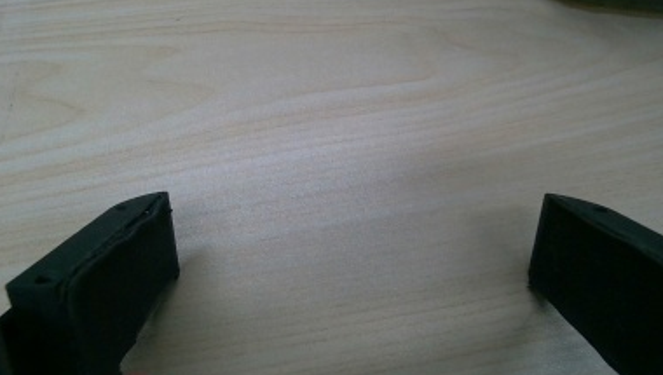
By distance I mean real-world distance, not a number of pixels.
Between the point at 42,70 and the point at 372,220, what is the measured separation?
0.403 ft

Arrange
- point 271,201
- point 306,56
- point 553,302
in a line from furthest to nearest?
point 306,56
point 271,201
point 553,302

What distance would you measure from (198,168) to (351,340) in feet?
0.21

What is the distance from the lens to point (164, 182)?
108 millimetres

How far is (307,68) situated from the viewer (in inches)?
5.07

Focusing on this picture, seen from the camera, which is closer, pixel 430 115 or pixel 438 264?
pixel 438 264

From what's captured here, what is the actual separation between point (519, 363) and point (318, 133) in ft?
0.26

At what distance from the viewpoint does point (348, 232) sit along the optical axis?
0.10 meters

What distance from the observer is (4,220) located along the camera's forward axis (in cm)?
10.2

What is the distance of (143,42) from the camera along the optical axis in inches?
5.25

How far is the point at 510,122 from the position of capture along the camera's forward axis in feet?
0.40

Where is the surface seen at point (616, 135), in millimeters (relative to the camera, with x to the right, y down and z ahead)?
(89, -16, 119)

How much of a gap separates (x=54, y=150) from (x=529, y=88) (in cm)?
15.2

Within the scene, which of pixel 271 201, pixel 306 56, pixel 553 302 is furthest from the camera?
pixel 306 56

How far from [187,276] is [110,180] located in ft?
0.13

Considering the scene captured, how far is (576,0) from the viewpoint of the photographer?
0.486ft

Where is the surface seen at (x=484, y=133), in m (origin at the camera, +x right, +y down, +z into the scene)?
(0.047, -0.017, 0.118)

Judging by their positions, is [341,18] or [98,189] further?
[341,18]

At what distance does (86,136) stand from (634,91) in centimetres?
17.8

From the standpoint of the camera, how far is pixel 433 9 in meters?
0.14

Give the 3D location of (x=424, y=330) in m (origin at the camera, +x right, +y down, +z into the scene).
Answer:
(0.022, 0.035, 0.092)

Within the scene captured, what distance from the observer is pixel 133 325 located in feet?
0.23

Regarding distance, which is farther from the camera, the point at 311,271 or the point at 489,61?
the point at 489,61
